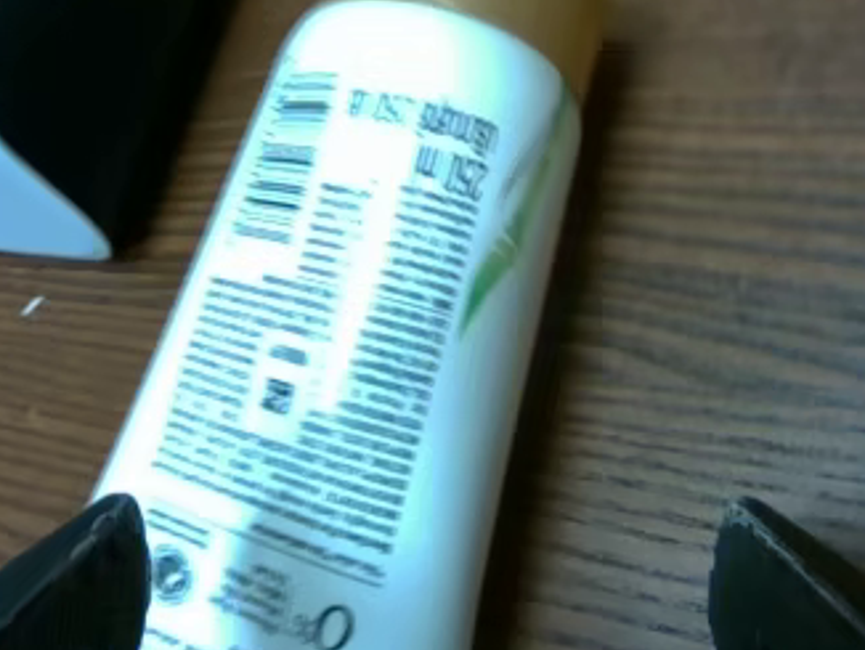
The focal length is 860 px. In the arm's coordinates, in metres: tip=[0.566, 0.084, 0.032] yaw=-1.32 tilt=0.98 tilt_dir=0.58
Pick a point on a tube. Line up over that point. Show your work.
Tube: pixel (311, 452)
Going straight down, the gripper lands at: (495, 563)
Error right in the image ≈ -0.018 m
Error up in the image ≈ 0.012 m
Image right, in the arm's axes = (cos(yaw), sin(yaw)) = (cos(-1.32), sin(-1.32)) = (0.248, -0.969)
Image up, in the arm's axes = (-sin(yaw), cos(yaw)) = (0.969, 0.248)
Move = error right × image right + error up × image up = -0.018 × (0.248, -0.969) + 0.012 × (0.969, 0.248) = (0.007, 0.020) m
Goal = tip + move = (0.566, 0.084) + (0.007, 0.020) = (0.573, 0.104) m
Distance to move = √(0.007² + 0.020²) = 0.021 m
Lined up already (within 0.02 m)? 0.021 ≥ 0.02, so no
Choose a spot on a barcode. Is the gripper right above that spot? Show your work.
Barcode: pixel (277, 192)
Going straight down, the gripper lands at: (495, 563)
Error right in the image ≈ -0.022 m
Error up in the image ≈ 0.048 m
Image right, in the arm's axes = (cos(yaw), sin(yaw)) = (cos(-1.32), sin(-1.32)) = (0.248, -0.969)
Image up, in the arm's axes = (-sin(yaw), cos(yaw)) = (0.969, 0.248)
Move = error right × image right + error up × image up = -0.022 × (0.248, -0.969) + 0.048 × (0.969, 0.248) = (0.041, 0.033) m
Goal = tip + move = (0.566, 0.084) + (0.041, 0.033) = (0.607, 0.117) m
Distance to move = √(0.041² + 0.033²) = 0.053 m
Lined up (within 0.02 m)? 0.053 ≥ 0.02, so no
